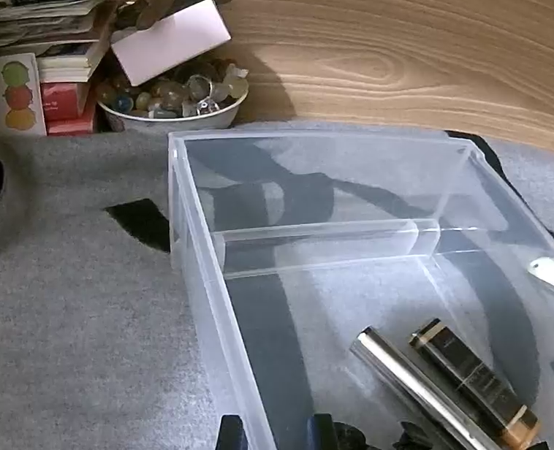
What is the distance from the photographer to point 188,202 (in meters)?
0.155

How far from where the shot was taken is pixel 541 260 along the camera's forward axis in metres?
0.184

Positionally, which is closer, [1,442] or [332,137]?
[1,442]

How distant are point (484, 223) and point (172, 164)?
162 millimetres

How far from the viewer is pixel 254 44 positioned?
0.361 metres

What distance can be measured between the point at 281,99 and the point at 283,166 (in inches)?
8.20

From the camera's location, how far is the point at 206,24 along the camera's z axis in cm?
27.4

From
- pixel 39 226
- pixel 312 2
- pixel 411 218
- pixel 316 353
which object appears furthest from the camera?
pixel 312 2

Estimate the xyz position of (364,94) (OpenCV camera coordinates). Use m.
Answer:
(0.082, -0.127, 0.412)

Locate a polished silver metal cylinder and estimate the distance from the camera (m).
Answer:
(433, 415), 0.167 m

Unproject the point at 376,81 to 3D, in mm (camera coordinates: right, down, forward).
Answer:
(92, -139, 405)

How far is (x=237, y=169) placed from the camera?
202 mm

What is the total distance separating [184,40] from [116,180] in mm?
102

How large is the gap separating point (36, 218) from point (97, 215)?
1.45 inches

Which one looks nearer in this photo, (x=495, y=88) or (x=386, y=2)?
(x=386, y=2)

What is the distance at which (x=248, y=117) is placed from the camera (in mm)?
399

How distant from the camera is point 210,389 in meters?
0.175

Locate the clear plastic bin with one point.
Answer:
(463, 254)

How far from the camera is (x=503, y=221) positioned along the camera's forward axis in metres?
0.209
